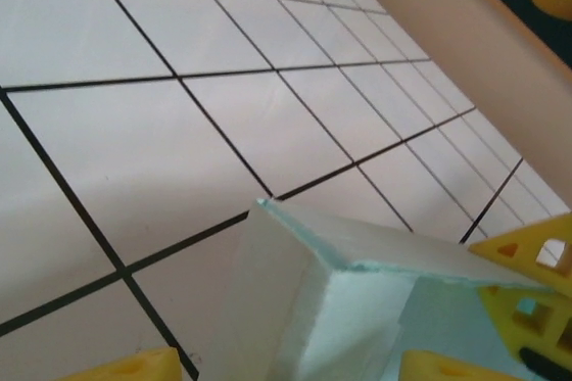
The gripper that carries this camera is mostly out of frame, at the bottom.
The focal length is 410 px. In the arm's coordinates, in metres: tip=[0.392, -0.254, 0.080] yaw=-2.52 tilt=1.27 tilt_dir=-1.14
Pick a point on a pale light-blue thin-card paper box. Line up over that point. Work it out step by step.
Pale light-blue thin-card paper box: at (332, 295)
Going straight down, the gripper lands at: (290, 369)
Gap right in the picture ≈ -0.007 m (as if seen from straight overhead; perspective puts the point's pixel right of the landing spot)
Gap up in the picture ≈ 0.002 m
Picture right, in the arm's axes = (cos(yaw), sin(yaw)) = (cos(-2.52), sin(-2.52)) = (-0.813, -0.582)
Picture up, in the arm's axes = (-sin(yaw), cos(yaw)) = (0.582, -0.813)
Move = gap right × picture right + gap up × picture up = -0.007 × (-0.813, -0.582) + 0.002 × (0.582, -0.813) = (0.007, 0.002) m
New position = tip + move = (0.392, -0.254) + (0.007, 0.002) = (0.399, -0.252) m
Length of the move = √(0.007² + 0.002²) = 0.007 m
Lined up already (within 0.02 m)? 0.007 < 0.02, so yes
